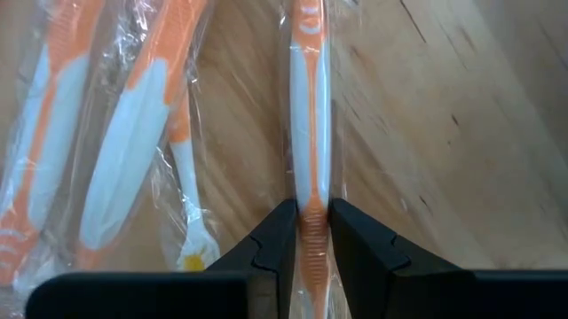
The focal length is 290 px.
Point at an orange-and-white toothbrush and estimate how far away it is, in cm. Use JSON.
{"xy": [311, 94], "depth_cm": 9.6}
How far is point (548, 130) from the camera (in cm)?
10.7
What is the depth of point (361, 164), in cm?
10.6
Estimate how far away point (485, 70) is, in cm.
10.2
